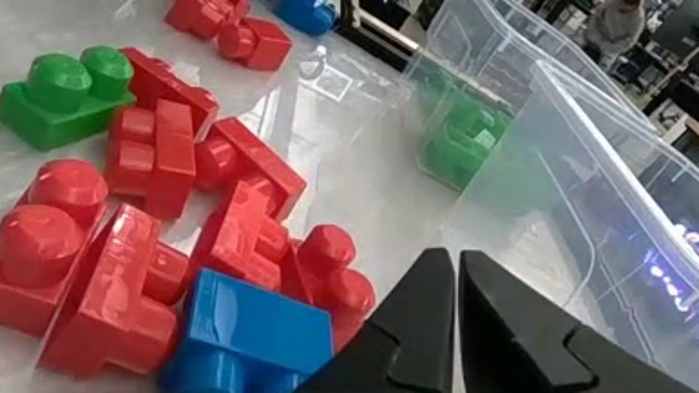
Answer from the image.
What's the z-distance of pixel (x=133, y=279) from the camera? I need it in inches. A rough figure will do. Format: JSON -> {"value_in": 9}
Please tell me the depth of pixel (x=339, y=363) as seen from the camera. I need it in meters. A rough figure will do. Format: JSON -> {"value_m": 0.07}
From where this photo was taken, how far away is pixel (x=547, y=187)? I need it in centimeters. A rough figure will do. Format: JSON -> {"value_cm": 34}
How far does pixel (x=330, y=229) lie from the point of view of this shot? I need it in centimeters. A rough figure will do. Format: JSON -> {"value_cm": 31}
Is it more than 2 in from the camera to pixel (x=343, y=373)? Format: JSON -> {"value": true}
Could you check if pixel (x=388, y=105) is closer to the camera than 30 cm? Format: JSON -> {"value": false}
